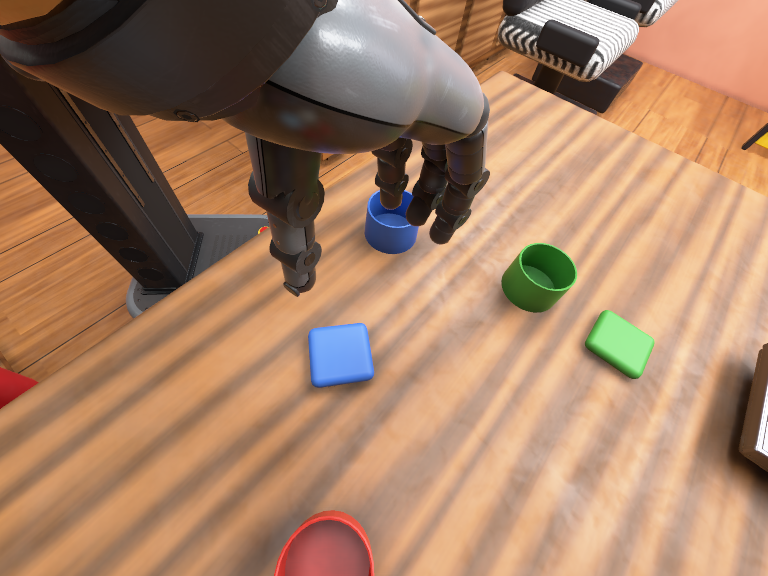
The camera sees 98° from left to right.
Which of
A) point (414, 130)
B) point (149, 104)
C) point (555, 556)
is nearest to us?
point (149, 104)

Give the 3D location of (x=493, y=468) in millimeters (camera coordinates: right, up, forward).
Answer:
(116, -191, 356)

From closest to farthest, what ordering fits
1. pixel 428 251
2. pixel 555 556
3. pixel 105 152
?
pixel 555 556
pixel 428 251
pixel 105 152

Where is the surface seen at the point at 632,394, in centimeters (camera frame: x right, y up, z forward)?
(30.5, -13.1, 41.3)

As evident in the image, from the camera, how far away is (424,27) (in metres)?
0.092

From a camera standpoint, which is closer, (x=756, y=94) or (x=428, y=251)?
(x=428, y=251)

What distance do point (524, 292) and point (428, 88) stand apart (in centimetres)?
39.7

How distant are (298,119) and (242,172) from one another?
1.771 m

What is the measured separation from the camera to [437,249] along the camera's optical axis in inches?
19.83

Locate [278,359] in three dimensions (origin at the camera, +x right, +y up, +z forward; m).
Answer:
(-0.124, -0.084, 0.395)

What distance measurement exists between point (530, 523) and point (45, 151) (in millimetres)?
905

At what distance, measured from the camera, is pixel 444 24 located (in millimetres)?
1697

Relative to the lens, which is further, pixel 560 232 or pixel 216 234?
pixel 216 234

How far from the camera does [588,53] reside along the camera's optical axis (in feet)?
4.341

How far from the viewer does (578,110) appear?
746 millimetres

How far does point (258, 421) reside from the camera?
35.9 centimetres

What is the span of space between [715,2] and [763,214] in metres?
2.863

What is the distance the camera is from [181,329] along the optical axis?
15.89 inches

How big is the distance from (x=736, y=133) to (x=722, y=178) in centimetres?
242.1

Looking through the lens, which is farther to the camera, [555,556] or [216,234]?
[216,234]

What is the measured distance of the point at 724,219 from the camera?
1.965 ft

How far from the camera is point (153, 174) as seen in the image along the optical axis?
835 millimetres

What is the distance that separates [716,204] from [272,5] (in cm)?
85.7
